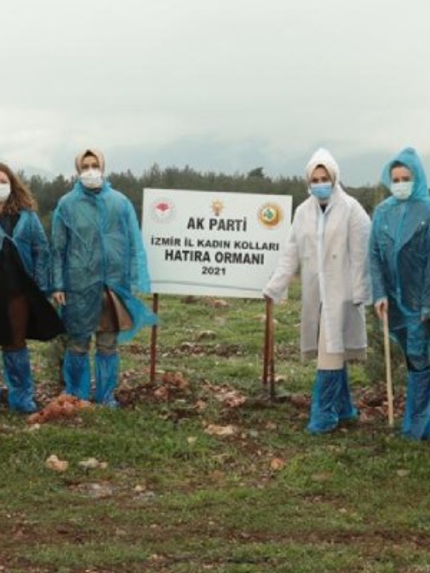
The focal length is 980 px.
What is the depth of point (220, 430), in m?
8.320
